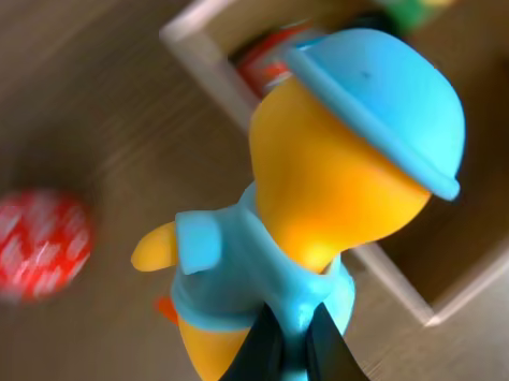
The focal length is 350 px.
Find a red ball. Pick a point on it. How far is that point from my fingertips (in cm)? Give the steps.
Where the fingertips would meet: pixel (293, 317), depth ≈ 9.5 cm
Red ball: pixel (30, 236), depth ≈ 20.9 cm
Ahead = object depth - fingertip depth = 20.9 - 9.5 = 11.4 cm
Right of the fingertips ≈ -16.0 cm
Down from the fingertips ≈ -0.8 cm
Total distance = √(ahead² + right² + down²) = √(11.4² + (-16.0)² + (-0.8)²) = 19.7 cm
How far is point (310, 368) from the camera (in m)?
0.067
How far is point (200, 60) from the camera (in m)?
0.169
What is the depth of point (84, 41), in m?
0.263
